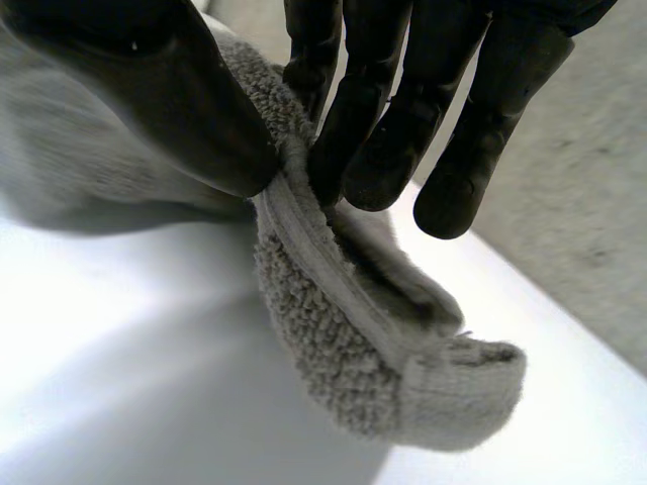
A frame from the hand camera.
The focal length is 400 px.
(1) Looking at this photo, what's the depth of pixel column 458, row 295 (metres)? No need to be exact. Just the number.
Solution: 0.38
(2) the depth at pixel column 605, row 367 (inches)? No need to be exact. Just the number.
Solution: 17
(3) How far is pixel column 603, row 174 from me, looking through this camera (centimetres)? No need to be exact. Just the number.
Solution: 45
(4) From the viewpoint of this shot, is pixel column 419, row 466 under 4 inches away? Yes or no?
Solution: no
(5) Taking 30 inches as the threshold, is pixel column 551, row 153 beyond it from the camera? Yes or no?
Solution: no
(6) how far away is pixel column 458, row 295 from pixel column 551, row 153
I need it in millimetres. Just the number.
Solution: 232
